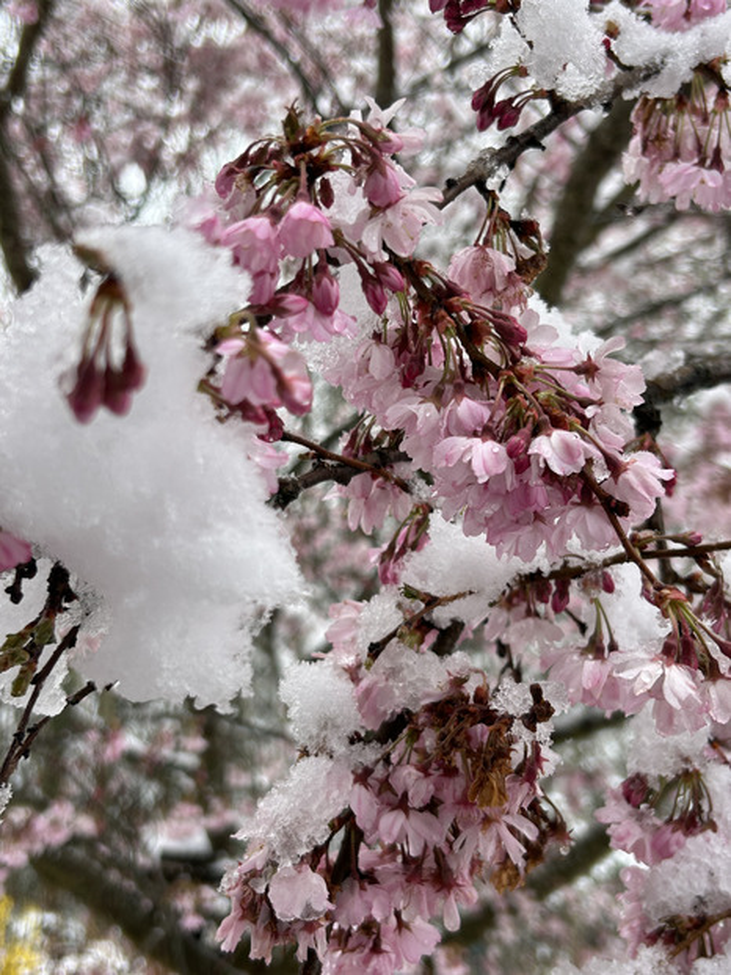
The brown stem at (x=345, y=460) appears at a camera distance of 42.8 cm.
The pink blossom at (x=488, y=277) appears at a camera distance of 42.7 cm.
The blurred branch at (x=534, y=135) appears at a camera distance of 44.3 cm.
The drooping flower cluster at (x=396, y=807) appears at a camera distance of 42.8 cm.
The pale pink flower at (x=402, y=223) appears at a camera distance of 37.8 cm.
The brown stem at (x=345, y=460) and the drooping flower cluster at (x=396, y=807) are 13.7 cm apart.
